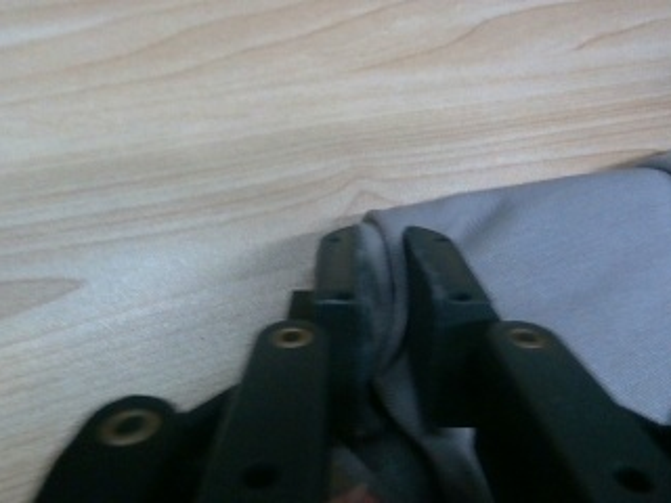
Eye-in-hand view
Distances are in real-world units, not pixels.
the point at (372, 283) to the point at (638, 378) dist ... 0.061m
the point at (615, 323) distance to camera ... 0.101m
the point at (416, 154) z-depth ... 0.135m
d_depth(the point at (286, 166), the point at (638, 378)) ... 0.031m
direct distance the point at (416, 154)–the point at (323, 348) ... 0.083m
